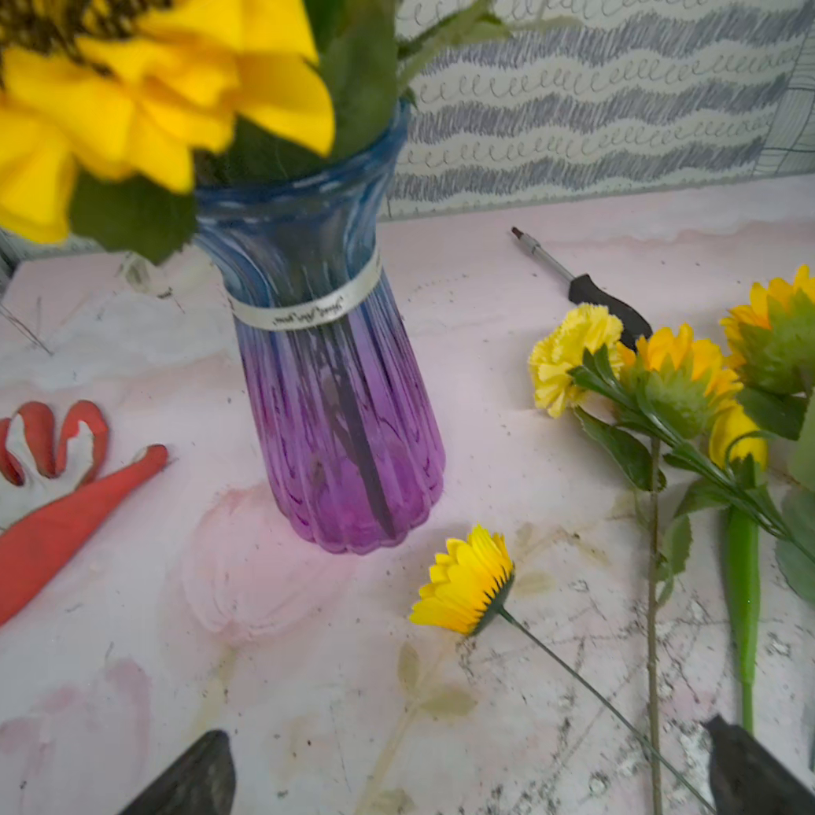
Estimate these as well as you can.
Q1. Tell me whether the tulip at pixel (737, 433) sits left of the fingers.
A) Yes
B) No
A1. B)

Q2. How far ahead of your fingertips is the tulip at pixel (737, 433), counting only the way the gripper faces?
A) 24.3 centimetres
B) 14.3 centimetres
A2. A)

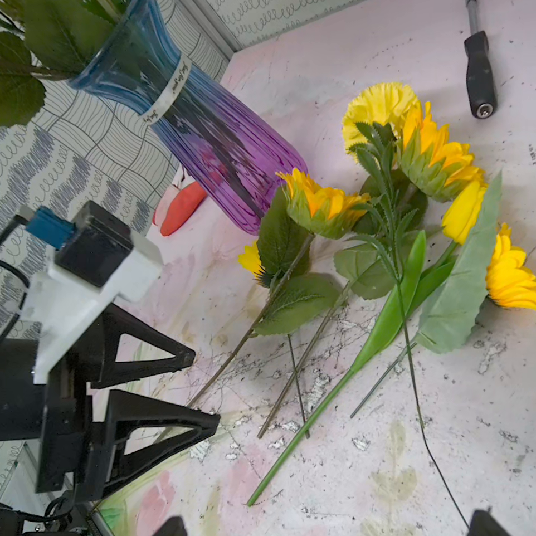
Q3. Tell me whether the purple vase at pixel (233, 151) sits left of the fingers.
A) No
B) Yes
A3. B)

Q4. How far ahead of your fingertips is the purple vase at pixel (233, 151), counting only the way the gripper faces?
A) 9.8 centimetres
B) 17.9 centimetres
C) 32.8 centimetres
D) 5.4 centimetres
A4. C)

